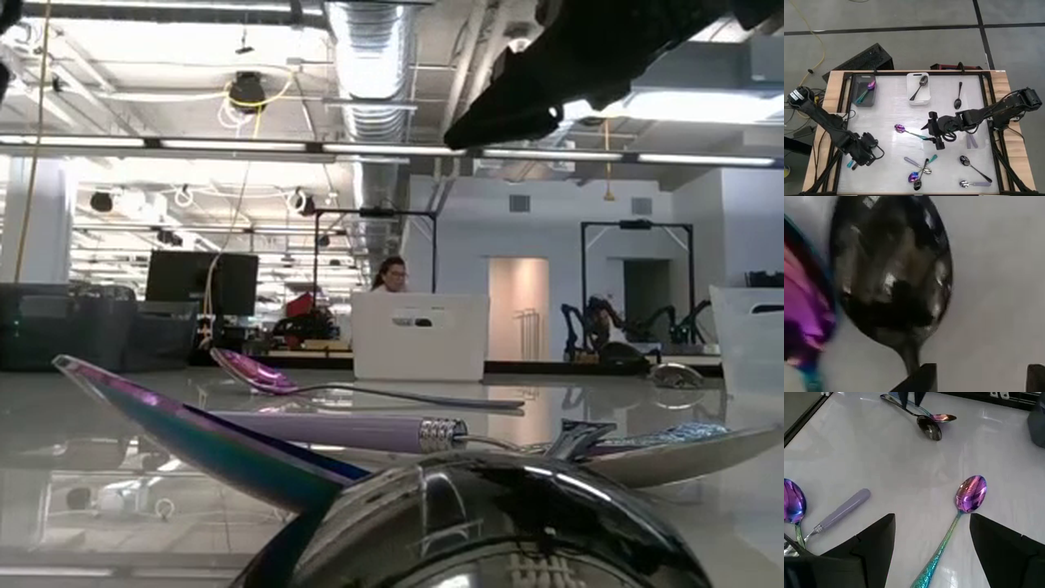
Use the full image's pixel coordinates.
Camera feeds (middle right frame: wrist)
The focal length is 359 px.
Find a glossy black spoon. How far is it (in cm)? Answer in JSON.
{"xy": [891, 255], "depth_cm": 14.6}
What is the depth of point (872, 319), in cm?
15.0
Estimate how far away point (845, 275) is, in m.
0.145
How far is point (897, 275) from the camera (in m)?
0.146
